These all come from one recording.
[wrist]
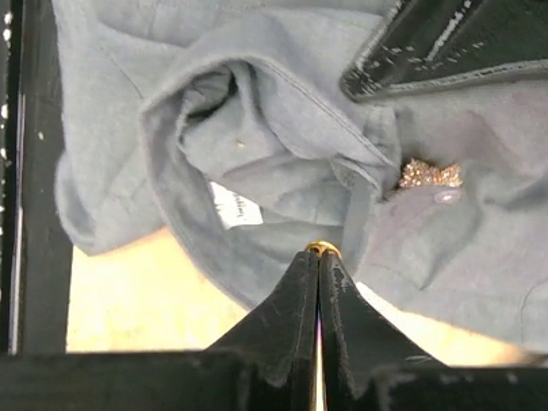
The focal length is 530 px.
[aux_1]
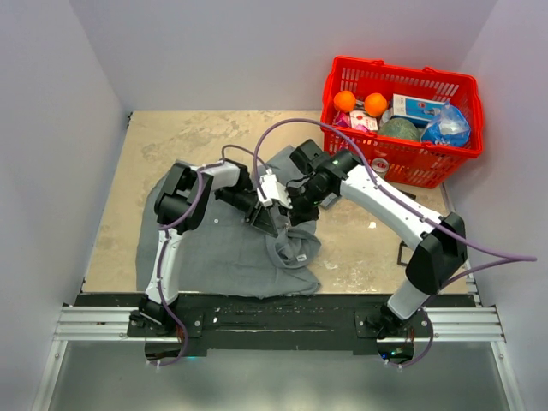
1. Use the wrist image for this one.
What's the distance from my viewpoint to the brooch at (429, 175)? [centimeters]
~24.9 centimeters
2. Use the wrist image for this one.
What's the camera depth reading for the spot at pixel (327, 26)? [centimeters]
~21.0 centimeters
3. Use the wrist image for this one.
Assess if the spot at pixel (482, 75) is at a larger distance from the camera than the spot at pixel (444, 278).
No
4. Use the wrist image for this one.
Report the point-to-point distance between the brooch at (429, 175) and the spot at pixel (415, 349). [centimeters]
~17.9 centimeters
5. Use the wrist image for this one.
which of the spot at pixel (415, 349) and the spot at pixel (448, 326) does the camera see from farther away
The spot at pixel (448, 326)
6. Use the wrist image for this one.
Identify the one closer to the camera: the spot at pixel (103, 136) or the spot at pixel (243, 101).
The spot at pixel (243, 101)
